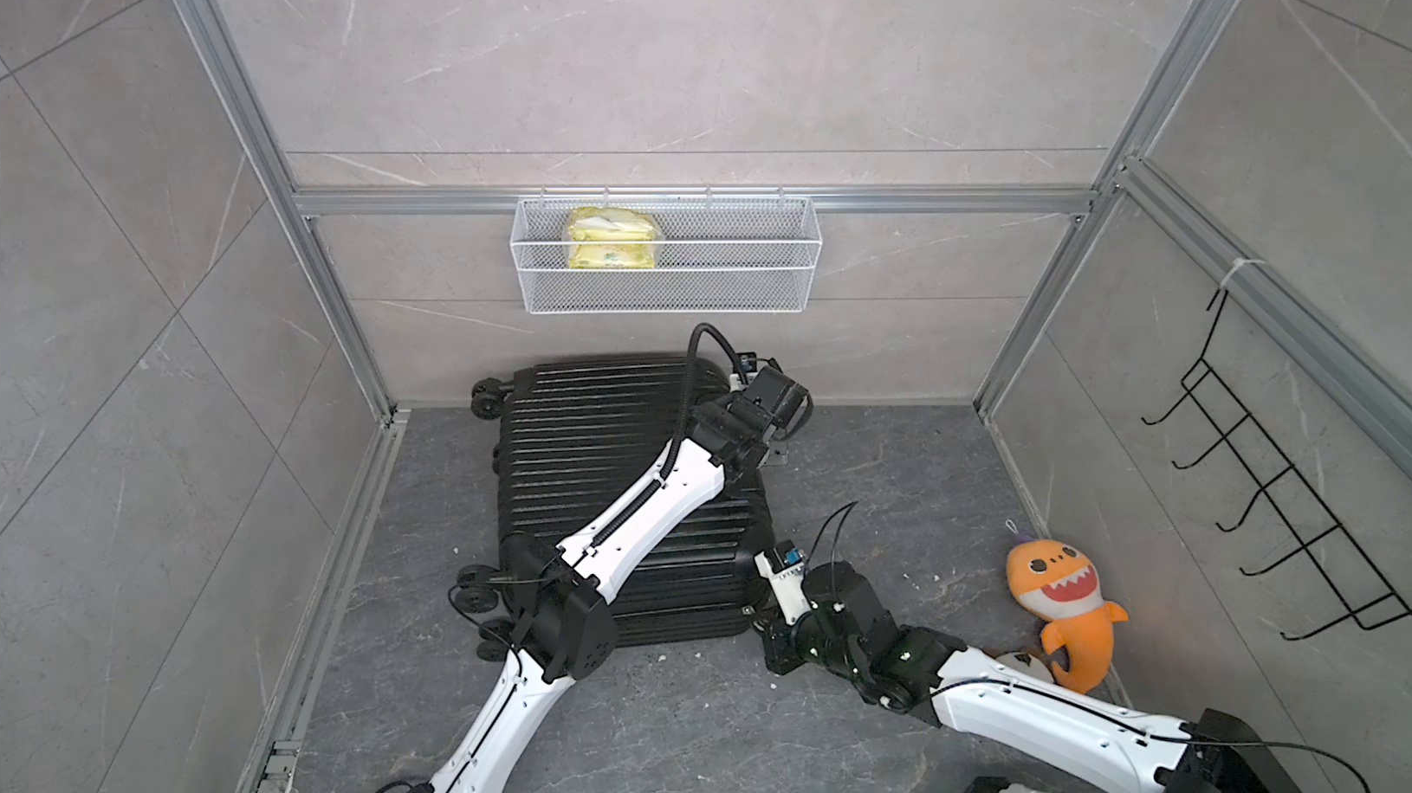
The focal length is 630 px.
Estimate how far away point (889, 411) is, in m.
1.225
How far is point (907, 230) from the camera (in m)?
0.995
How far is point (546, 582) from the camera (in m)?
0.630
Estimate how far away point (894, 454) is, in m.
1.158
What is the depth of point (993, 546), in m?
1.036
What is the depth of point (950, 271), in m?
1.047
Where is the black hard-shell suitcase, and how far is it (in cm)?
(703, 580), 78.4 cm
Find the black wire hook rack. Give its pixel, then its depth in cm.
(1259, 504), 70.3 cm
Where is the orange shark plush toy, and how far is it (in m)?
(1055, 583), 0.901 m
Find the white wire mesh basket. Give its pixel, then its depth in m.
(709, 253), 0.914 m
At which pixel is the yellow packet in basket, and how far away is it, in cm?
(599, 239), 89.0 cm
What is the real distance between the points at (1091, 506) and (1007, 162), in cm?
54.1
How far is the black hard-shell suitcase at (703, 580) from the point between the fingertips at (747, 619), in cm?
10.5
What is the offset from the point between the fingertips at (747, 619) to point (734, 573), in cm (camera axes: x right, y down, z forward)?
-2.4, -7.1, -5.4
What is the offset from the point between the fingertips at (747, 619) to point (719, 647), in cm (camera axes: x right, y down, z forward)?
-2.8, 6.3, 8.3
